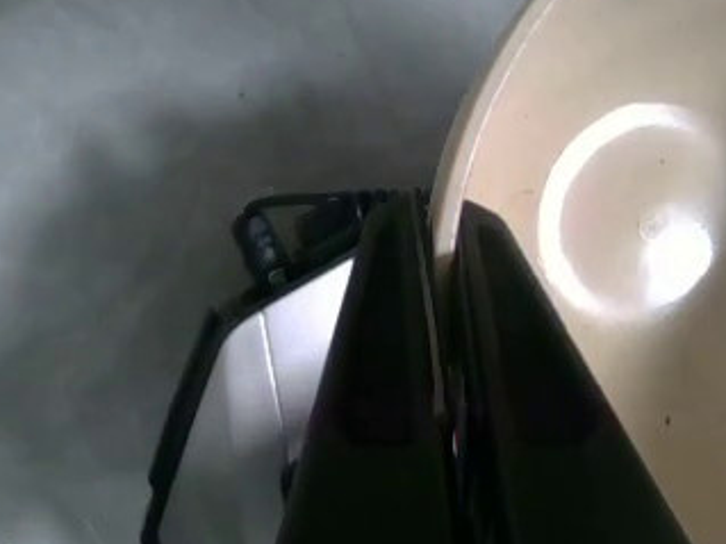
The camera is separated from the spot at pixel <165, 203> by 65.1 cm.
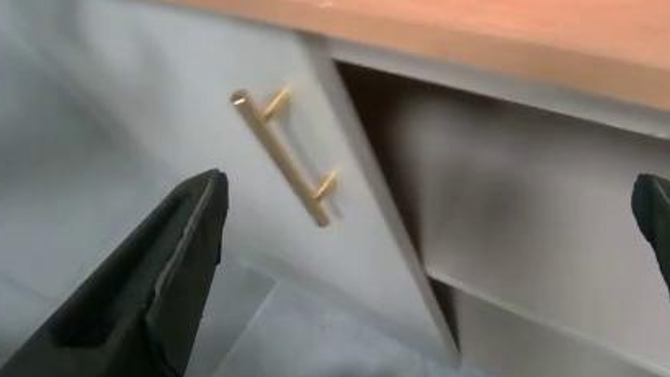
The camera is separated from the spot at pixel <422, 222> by 60.0 cm.
